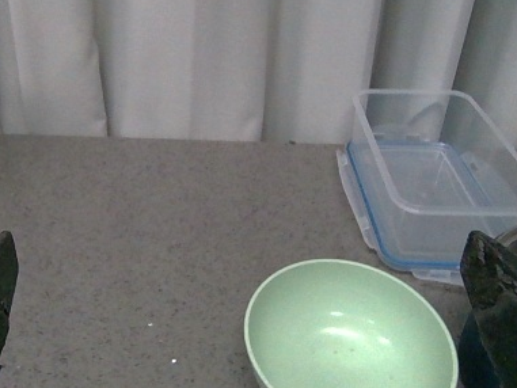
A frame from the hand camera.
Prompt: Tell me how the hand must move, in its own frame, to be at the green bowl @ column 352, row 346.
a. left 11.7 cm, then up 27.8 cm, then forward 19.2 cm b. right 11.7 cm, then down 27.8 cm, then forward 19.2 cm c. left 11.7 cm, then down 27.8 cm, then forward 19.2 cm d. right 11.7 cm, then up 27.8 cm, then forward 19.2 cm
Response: b

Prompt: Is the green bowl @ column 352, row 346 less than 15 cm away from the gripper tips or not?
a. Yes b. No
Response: b

